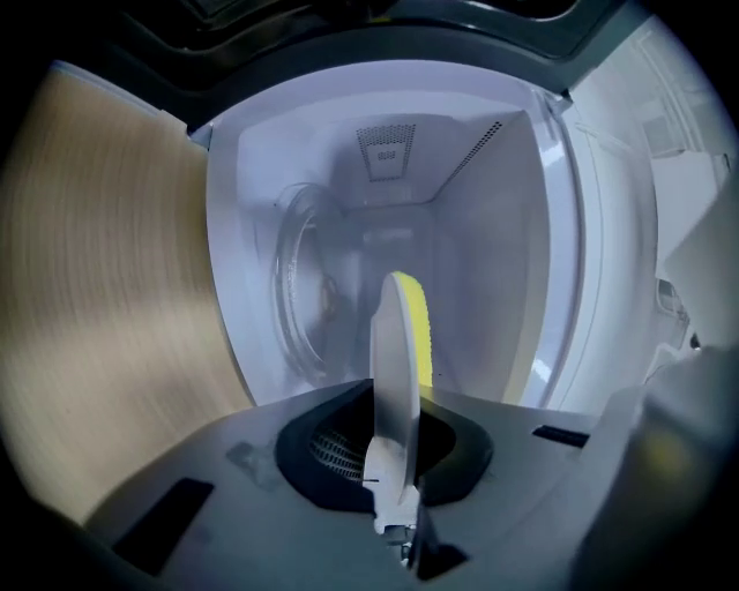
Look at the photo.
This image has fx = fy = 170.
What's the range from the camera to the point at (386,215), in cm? 29.2 centimetres
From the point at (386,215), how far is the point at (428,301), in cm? 17.7 centimetres
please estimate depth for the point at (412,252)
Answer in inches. 11.9 inches
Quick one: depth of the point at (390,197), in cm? 25.9 centimetres
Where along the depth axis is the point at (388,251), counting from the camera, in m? 0.309 metres
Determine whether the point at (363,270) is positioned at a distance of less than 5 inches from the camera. no
